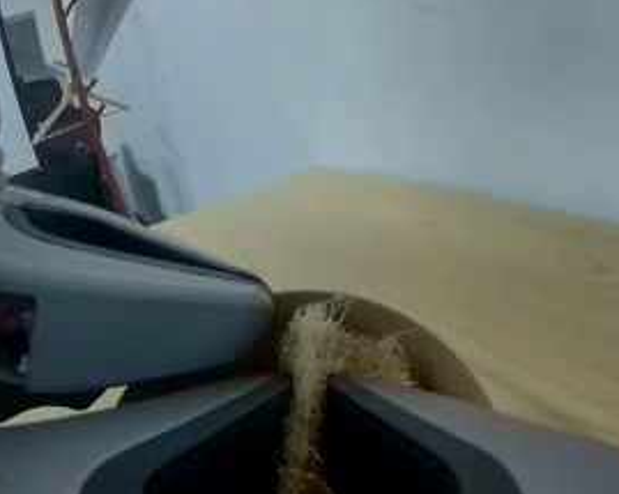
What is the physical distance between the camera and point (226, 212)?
448mm

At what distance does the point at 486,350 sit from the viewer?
0.186 meters

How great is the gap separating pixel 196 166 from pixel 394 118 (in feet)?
2.698

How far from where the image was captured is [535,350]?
175 mm

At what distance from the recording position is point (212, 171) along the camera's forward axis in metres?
0.965

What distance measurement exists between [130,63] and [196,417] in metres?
1.591

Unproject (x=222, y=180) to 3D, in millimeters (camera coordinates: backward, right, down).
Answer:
(-946, -247, -185)

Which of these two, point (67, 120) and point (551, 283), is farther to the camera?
point (67, 120)

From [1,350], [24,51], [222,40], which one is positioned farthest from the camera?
[24,51]

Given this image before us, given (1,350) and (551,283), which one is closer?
(1,350)

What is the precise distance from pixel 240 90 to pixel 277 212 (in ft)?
1.243

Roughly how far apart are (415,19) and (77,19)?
5.779 ft

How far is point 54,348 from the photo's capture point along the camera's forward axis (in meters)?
0.068

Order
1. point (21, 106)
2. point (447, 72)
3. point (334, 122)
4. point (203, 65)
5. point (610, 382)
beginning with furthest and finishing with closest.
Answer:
1. point (21, 106)
2. point (203, 65)
3. point (334, 122)
4. point (447, 72)
5. point (610, 382)

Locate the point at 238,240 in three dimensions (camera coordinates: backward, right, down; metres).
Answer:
(-0.369, -0.077, -0.007)

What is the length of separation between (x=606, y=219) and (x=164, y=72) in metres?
1.137

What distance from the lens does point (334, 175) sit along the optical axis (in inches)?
19.65

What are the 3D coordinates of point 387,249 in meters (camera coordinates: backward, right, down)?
(-0.299, 0.068, 0.003)

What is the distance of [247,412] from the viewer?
0.274 feet

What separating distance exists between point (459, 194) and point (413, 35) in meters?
0.183

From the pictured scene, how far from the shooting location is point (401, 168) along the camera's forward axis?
1.417ft

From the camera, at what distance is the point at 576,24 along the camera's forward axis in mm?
204

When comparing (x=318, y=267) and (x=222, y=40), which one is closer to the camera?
(x=318, y=267)
